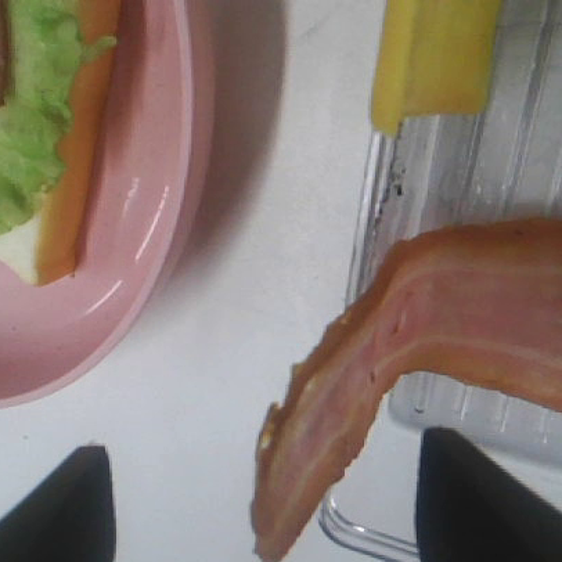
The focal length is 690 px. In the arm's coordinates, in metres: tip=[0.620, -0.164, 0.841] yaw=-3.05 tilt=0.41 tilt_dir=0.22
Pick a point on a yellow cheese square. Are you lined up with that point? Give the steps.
Yellow cheese square: at (436, 53)
Where the gripper would land: (269, 461)
Offset right in the image ≈ 0.014 m
Offset up in the image ≈ 0.067 m
Image right, in the arm's axes = (cos(yaw), sin(yaw)) = (cos(-3.05), sin(-3.05)) = (-0.996, -0.091)
Image up, in the arm's axes = (-sin(yaw), cos(yaw)) = (0.091, -0.996)
Move = offset right * image right + offset up * image up = 0.014 * (-0.996, -0.091) + 0.067 * (0.091, -0.996) = (-0.008, -0.068) m
Target = tip + move = (0.620, -0.164) + (-0.008, -0.068) = (0.612, -0.232) m
Distance to move = sqrt((-0.008)^2 + (-0.068)^2) = 0.068 m
Lined up (within 0.02 m)? 0.068 >= 0.02, so no
